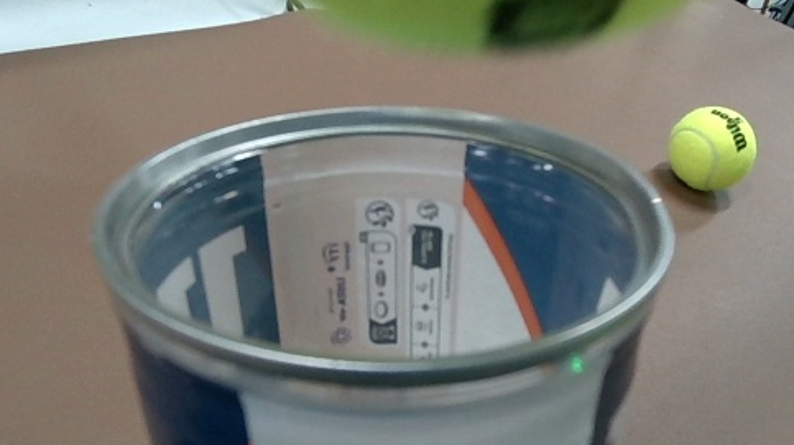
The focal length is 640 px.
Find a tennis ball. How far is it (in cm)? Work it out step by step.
Location: (712, 148)
Edge pixels: (669, 148), (755, 148)
Apparent size = 755 - 669 = 86 px
Real size ≈ 6.5 cm
Distance from the camera = focal length * real size / apparent size = 640 * 6.5 / 86 = 48.4 cm
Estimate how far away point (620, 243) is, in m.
0.125
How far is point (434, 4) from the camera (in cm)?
10.8
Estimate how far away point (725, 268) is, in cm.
45.7
